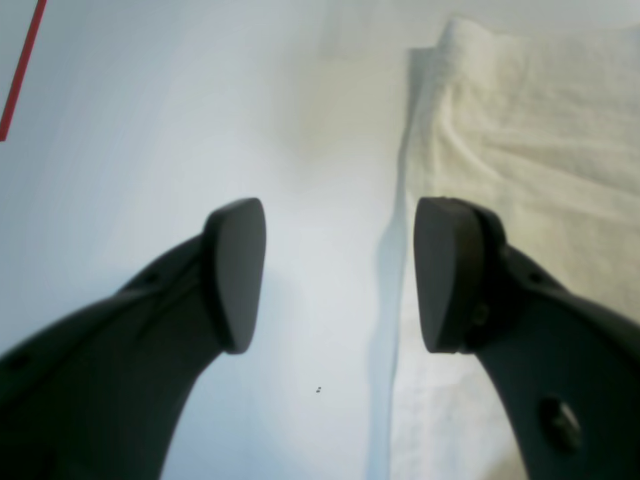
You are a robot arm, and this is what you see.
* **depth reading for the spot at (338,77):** 0.221m
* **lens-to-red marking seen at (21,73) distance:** 0.311m
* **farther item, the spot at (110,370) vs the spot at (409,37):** The spot at (409,37)
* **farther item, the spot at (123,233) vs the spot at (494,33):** The spot at (123,233)
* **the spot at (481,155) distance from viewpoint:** 0.185m
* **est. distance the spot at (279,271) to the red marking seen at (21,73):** 0.287m
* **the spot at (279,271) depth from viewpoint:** 0.205m
